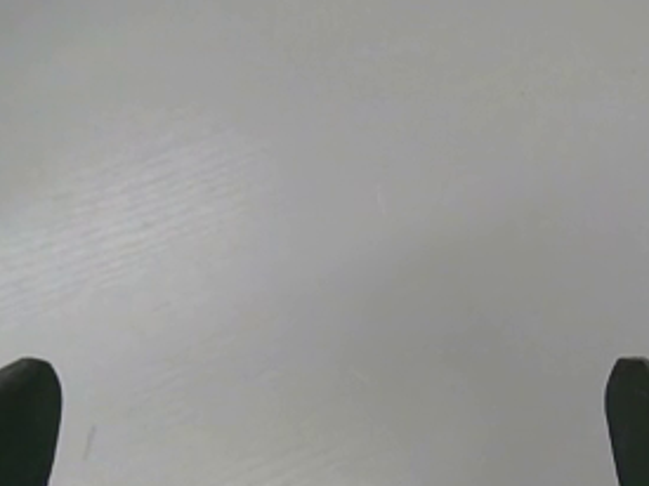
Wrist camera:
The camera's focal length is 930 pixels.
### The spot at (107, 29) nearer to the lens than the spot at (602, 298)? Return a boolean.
false

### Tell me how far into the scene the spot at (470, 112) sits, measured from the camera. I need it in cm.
39.5cm

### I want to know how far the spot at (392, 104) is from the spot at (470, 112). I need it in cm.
3.3cm

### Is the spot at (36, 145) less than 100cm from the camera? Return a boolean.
true

